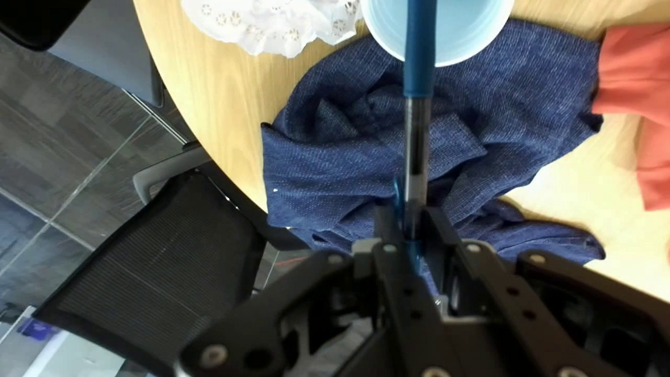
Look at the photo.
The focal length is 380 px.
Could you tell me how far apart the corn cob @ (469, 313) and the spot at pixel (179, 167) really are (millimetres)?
I'd need a view that shows the corn cob, and this one doesn't.

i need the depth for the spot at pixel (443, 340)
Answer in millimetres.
78mm

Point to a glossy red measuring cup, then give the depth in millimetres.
The camera can't see the glossy red measuring cup from here.

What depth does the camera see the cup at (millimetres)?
268mm

